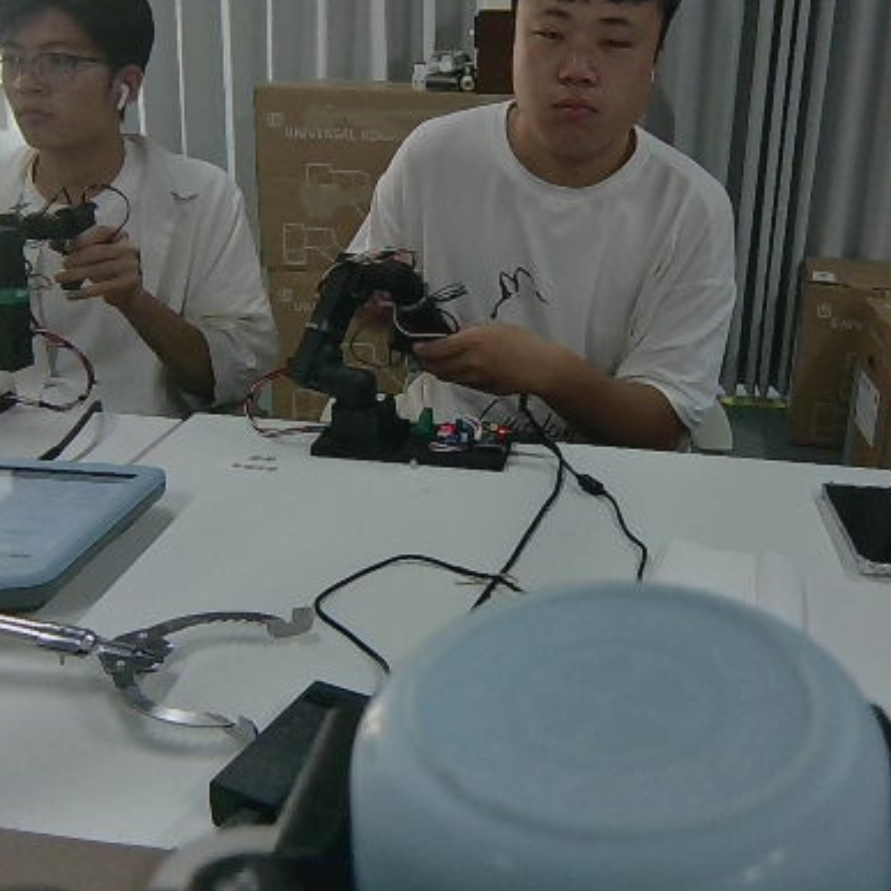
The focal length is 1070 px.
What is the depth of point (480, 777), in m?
0.11
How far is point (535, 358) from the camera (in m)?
1.28
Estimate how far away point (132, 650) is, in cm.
71.2
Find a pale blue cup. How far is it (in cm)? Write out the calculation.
Pixel: (595, 751)
Edges: (355, 754), (887, 754)
Apparent size = 887 - 355 = 532 px
Physical size ≈ 5.9 cm
Distance from the camera = focal length · physical size / apparent size = 1070 · 5.9 / 532 = 11.9 cm
